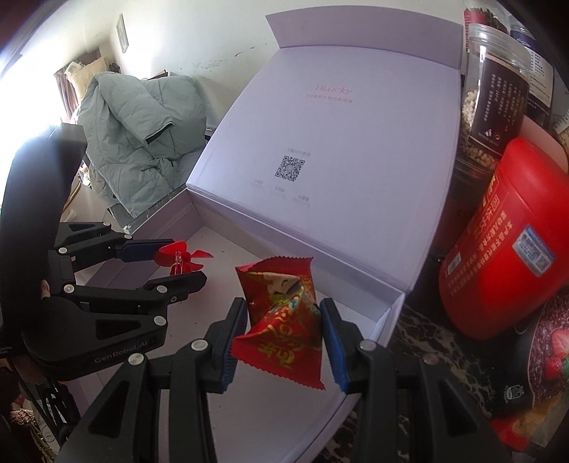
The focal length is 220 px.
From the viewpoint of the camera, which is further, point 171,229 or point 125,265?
point 171,229

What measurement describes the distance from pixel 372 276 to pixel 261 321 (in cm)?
7.3

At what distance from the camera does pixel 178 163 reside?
0.722 metres

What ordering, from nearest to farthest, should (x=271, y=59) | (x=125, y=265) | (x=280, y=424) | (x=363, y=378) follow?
(x=363, y=378)
(x=280, y=424)
(x=125, y=265)
(x=271, y=59)

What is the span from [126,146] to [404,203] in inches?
31.95

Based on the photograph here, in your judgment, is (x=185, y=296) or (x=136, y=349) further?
(x=185, y=296)

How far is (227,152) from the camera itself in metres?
0.192

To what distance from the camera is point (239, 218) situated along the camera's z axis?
0.601ft

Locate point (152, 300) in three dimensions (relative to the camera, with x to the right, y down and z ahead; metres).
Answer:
(-0.076, 0.032, 0.109)

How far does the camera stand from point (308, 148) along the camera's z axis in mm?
156

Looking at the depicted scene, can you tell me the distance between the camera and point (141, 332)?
86mm

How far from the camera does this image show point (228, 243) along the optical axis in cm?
23.0

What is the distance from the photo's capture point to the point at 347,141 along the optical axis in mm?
144

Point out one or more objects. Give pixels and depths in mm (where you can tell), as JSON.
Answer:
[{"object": "red canister", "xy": [504, 249]}, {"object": "red snack packet", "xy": [280, 320], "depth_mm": 92}]

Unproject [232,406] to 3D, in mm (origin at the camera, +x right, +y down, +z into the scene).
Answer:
(-38, 120, 130)

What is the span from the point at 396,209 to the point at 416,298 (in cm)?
10.0

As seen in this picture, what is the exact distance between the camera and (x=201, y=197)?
20.2 centimetres

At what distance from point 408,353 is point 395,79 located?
236 mm
